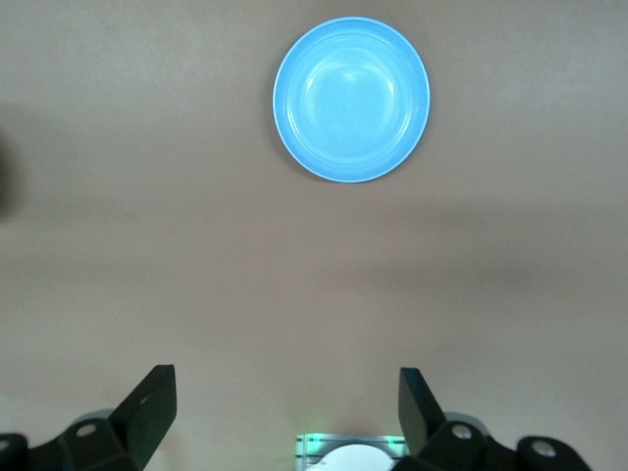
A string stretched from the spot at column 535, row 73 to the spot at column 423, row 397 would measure 20.3 in.
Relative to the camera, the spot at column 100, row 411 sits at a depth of 25.0 in.
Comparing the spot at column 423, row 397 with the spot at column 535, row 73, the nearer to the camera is the spot at column 423, row 397.
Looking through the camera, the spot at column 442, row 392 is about 24.4 in away.
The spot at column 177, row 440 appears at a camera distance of 25.7 in.
